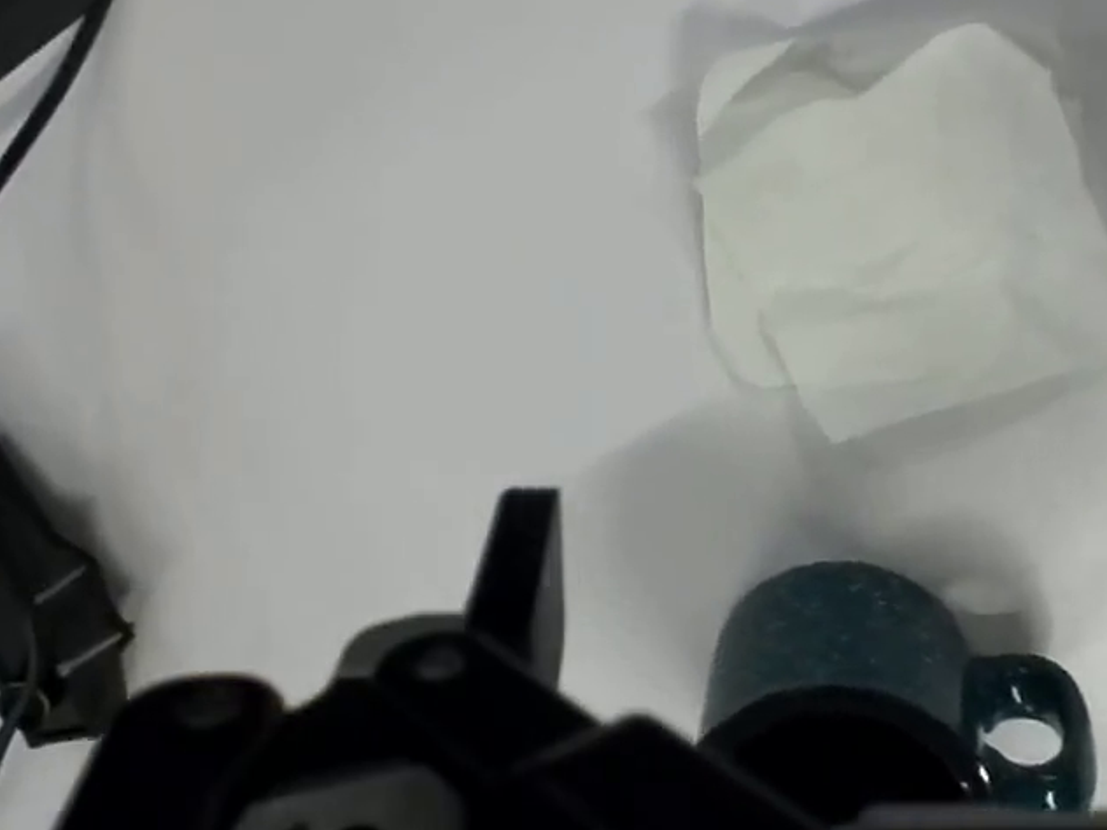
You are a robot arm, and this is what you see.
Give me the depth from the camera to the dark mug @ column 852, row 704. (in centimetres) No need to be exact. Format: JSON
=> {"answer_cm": 38}
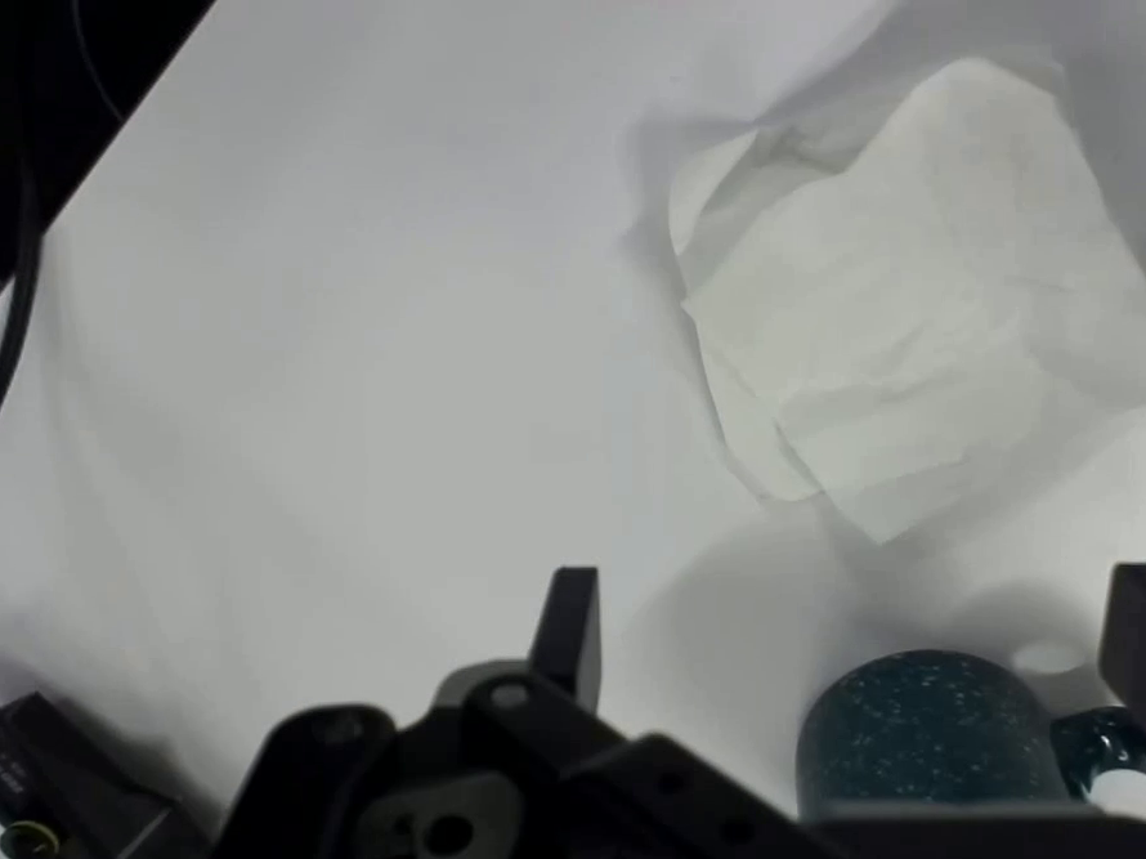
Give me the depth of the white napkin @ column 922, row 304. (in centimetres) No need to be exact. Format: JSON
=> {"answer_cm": 29}
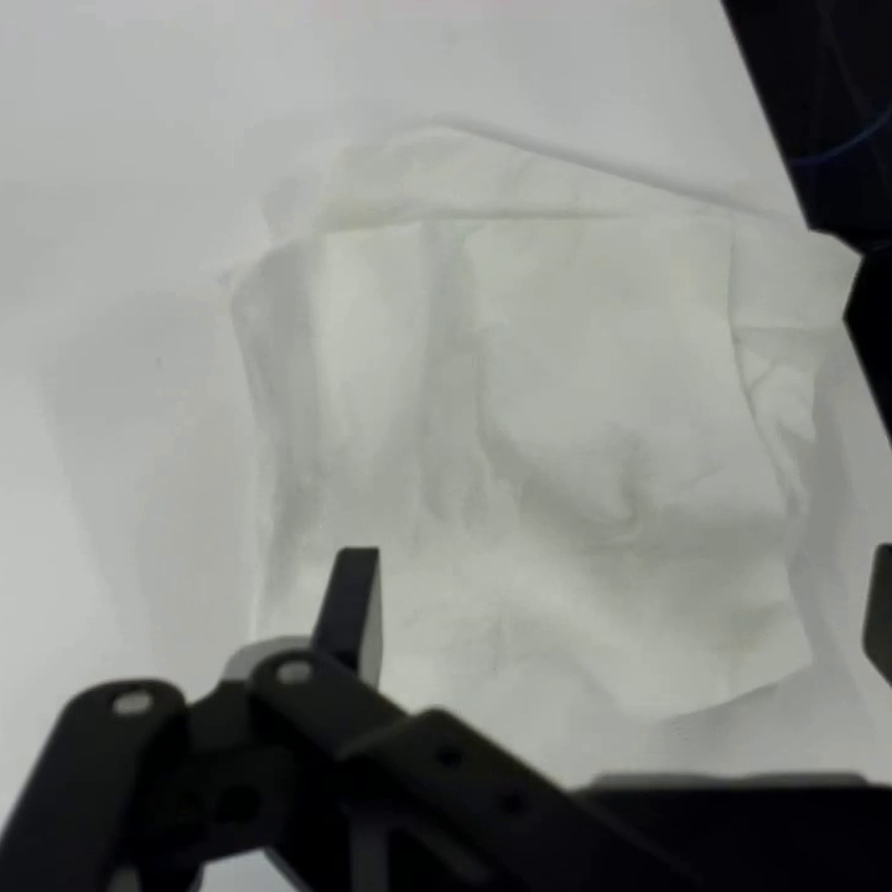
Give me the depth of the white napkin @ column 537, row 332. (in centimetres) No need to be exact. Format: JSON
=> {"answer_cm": 20}
